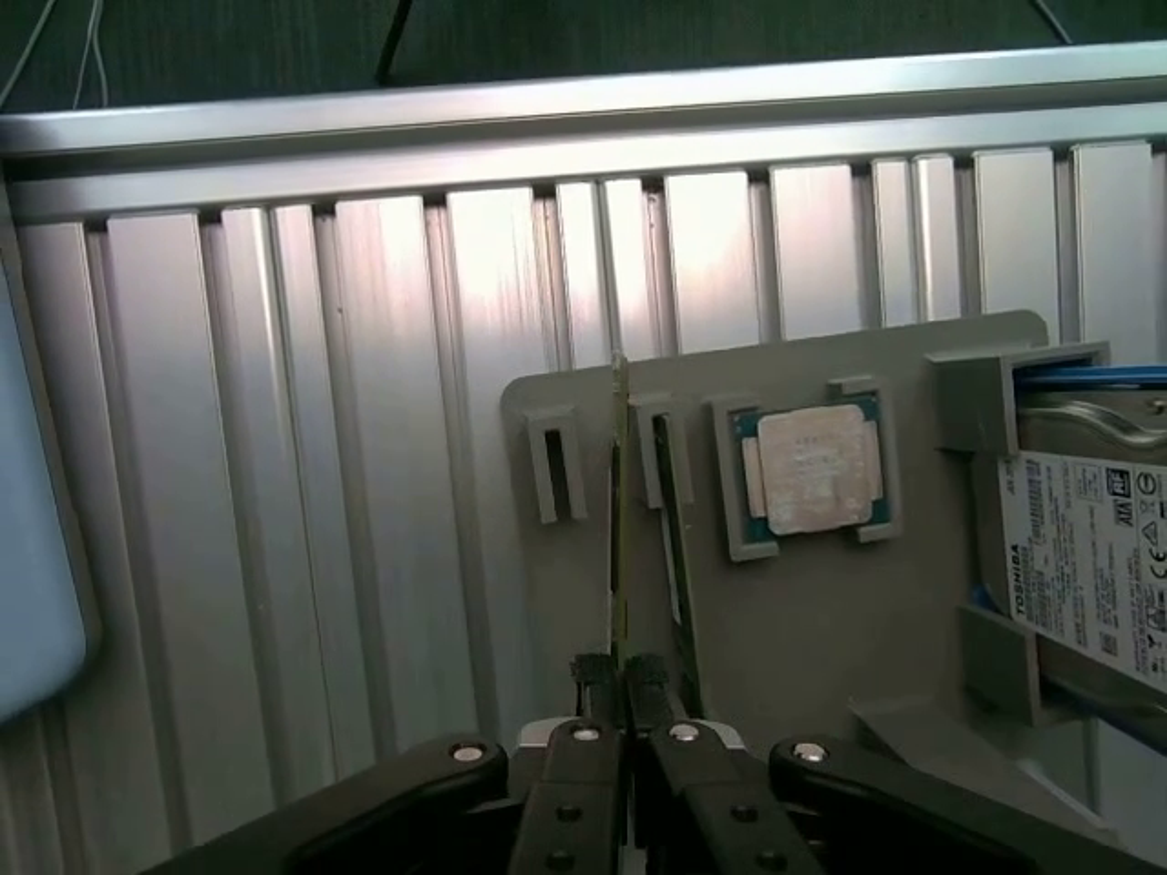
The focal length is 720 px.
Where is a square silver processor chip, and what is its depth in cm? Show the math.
Pixel: (821, 451)
Edges: (812, 409), (827, 529)
Apparent span = sqrt((827 - 812)**2 + (529 - 409)**2) = 121 px
Physical span ~ 4.3 cm
Distance from the camera = focal length * physical span / apparent span = 720 * 4.3 / 121 = 25.6 cm
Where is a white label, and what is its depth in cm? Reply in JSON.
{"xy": [1084, 518], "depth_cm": 20.7}
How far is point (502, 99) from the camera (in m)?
0.255
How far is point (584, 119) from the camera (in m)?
0.259
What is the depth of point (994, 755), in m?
0.233
